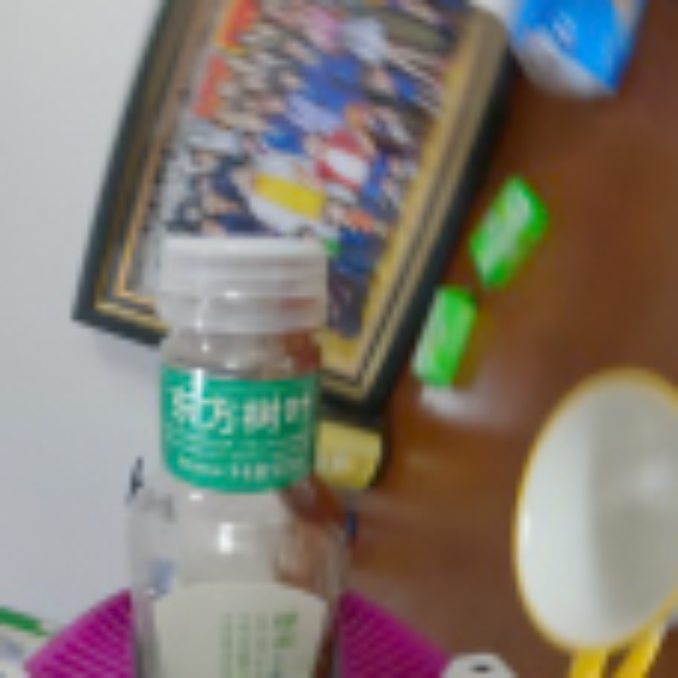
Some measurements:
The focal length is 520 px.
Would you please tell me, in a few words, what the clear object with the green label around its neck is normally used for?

Holding a drink

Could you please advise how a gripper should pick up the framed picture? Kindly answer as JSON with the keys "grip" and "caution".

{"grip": "Hold it firmly by the edge of the frame", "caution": "Avoid pressing on the front of the picture and move it slowly so it does not fall"}

how far the colourful picture board at x=330, y=74 from the spot at pixel x=8, y=520

~729 millimetres.

How far apart are the spot at pixel x=383, y=573 and the yellow handle at x=615, y=675 in real space, point to point?

~307 millimetres.

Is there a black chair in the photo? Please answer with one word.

No

depth from camera for the colourful picture board at x=330, y=74

~446 millimetres.

